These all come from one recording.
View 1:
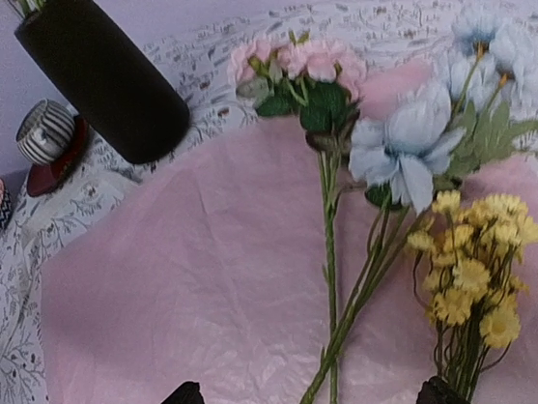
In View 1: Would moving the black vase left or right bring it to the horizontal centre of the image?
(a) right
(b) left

(a)

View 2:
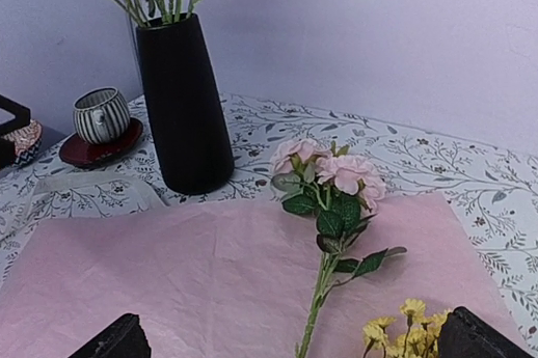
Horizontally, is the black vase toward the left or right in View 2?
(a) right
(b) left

(b)

